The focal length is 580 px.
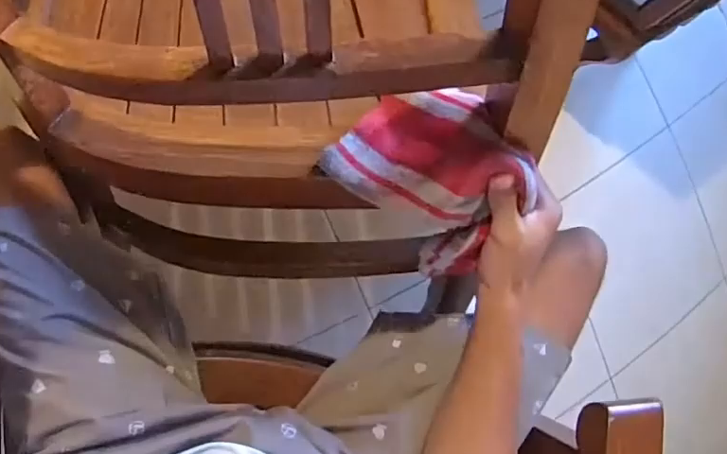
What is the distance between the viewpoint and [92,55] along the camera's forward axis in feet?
1.08

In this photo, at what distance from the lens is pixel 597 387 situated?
3.434ft

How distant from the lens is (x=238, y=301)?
962 millimetres

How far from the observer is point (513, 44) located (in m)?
0.34

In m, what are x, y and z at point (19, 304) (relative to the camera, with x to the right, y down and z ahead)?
(-0.279, 0.077, 0.424)

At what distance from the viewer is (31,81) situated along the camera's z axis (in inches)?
15.62

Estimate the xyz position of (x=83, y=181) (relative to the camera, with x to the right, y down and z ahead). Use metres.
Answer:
(-0.284, -0.040, 0.545)

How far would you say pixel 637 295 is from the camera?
108.3 cm

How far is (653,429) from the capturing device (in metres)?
0.40

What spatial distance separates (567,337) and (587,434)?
0.12 m

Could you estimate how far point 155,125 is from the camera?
0.44 m

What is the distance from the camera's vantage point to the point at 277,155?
424 millimetres

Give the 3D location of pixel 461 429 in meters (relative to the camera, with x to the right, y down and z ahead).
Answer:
(0.085, 0.165, 0.450)
